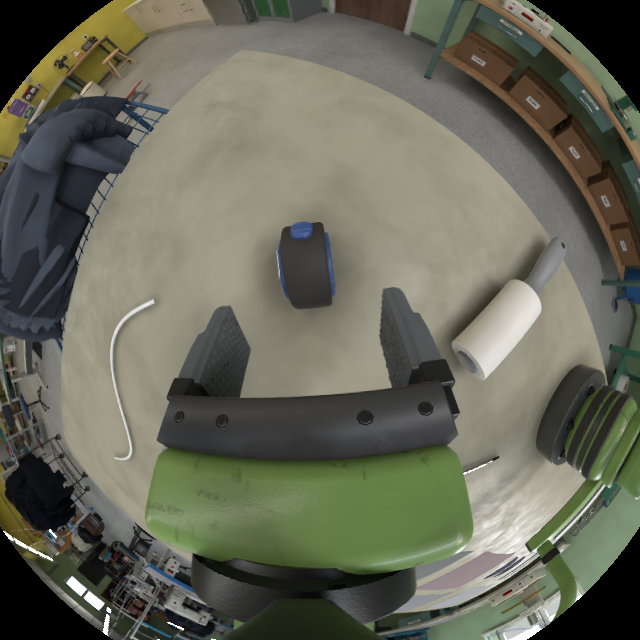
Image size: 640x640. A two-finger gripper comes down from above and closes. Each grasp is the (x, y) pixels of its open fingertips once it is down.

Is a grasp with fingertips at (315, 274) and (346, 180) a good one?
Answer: No

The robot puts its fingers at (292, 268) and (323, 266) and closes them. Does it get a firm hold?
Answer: No

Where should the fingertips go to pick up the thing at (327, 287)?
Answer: [[271, 271], [346, 263]]

